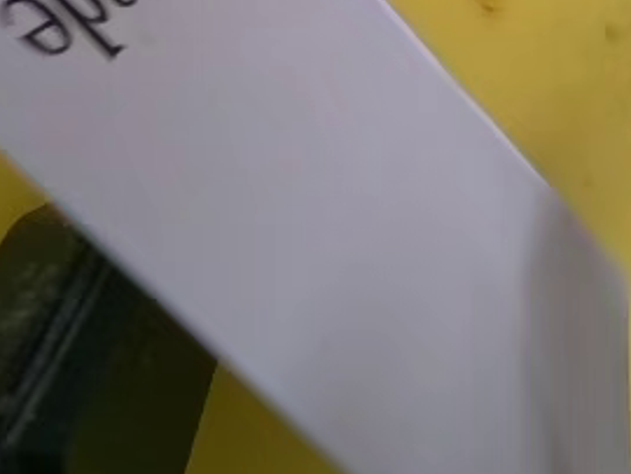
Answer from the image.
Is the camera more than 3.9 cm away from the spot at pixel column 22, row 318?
Yep

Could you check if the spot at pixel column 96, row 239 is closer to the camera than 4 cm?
Nope

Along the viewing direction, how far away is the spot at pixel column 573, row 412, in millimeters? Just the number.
104

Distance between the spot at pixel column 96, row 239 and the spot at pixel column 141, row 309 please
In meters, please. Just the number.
0.008

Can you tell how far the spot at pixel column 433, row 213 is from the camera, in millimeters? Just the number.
97

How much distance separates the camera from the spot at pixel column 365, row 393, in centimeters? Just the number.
7.5

